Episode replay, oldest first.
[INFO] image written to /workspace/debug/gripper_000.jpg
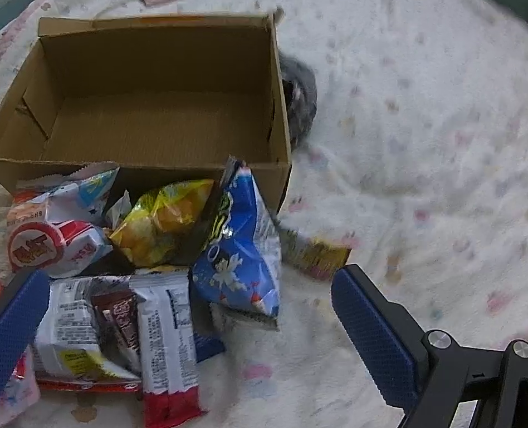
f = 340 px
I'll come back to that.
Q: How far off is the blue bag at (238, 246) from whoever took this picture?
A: 211 millimeters
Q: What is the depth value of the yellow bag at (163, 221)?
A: 245 millimeters
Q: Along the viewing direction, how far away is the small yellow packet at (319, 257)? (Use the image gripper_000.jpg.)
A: 277 millimeters
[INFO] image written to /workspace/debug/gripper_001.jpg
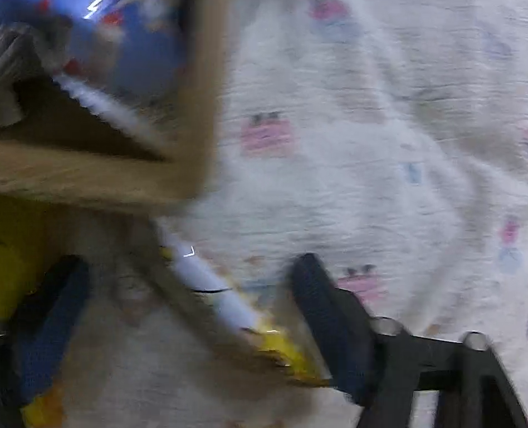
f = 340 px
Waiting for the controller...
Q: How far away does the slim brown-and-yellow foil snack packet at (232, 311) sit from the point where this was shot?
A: 97 millimeters
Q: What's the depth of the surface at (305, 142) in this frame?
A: 139 millimeters
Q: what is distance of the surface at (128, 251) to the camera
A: 121 millimeters
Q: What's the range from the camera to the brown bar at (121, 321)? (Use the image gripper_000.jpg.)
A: 197 millimeters
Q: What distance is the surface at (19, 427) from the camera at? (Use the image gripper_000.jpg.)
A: 167 millimeters
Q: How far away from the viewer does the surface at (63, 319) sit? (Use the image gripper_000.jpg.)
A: 183 millimeters
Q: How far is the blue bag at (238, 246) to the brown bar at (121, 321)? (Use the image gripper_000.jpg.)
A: 88 millimeters
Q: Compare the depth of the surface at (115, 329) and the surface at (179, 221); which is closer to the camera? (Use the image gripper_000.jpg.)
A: the surface at (115, 329)
